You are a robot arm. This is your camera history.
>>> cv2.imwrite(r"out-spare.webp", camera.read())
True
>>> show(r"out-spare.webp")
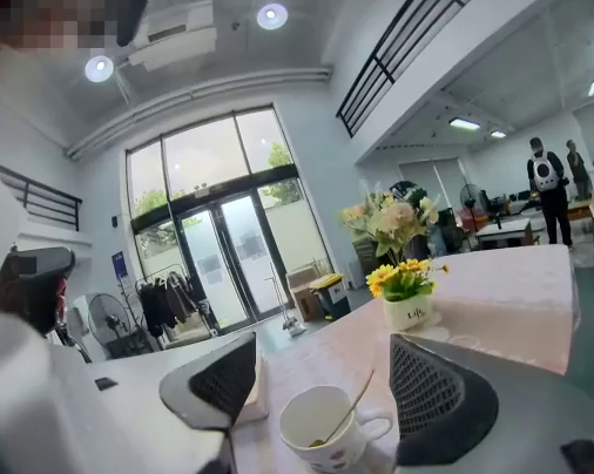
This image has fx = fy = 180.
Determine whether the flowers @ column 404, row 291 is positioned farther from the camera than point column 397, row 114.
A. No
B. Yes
A.
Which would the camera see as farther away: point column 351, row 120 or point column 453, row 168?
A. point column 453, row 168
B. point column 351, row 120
A.
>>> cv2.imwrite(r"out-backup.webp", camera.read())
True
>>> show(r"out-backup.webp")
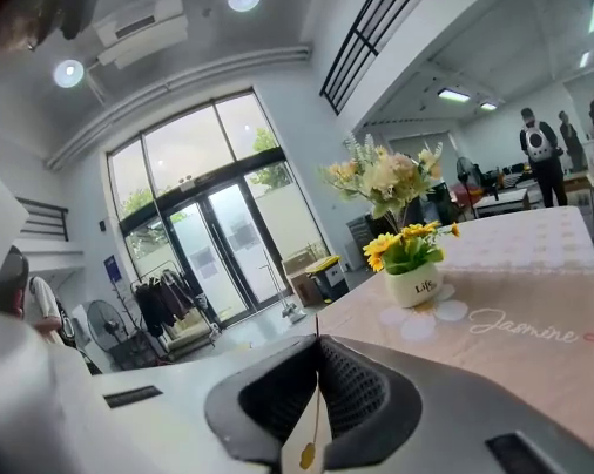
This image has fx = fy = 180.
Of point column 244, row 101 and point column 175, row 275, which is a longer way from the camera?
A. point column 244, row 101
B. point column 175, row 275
A.
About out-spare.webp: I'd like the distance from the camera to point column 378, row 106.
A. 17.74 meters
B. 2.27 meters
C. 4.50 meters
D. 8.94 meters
B.
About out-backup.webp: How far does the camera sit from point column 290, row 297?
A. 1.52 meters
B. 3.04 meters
B.
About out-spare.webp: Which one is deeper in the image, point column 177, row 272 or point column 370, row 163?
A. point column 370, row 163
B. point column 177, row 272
A.
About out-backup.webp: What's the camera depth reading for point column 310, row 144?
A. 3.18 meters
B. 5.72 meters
A.
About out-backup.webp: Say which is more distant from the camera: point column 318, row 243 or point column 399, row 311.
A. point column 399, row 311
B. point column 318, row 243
B.
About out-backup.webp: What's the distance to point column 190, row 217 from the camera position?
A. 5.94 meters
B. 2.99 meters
B.
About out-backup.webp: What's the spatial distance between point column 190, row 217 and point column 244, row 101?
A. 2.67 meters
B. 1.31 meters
A.
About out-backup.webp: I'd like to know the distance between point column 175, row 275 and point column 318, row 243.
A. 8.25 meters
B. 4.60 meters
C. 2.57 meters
C.
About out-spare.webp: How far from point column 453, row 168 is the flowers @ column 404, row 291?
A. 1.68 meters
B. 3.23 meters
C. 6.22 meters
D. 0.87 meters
C.
